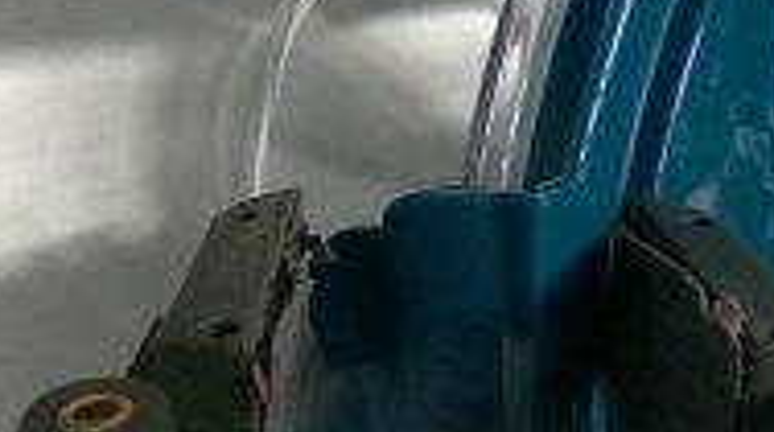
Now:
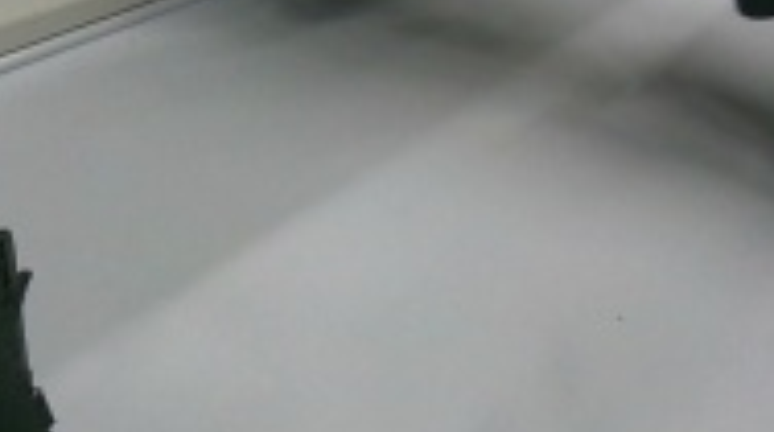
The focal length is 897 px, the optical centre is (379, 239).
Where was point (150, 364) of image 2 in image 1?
out of view
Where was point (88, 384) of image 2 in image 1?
out of view
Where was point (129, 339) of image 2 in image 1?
out of view
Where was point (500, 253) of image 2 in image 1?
out of view
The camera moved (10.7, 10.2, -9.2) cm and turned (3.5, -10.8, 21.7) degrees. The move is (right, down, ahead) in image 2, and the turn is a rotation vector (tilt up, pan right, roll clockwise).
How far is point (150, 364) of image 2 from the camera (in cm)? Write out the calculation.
Match in image 1: out of view, so can't triangulate
Depth ≈ 19.3 cm
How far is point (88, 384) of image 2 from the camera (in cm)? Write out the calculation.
Match in image 1: out of view, so can't triangulate
Depth ≈ 18.5 cm
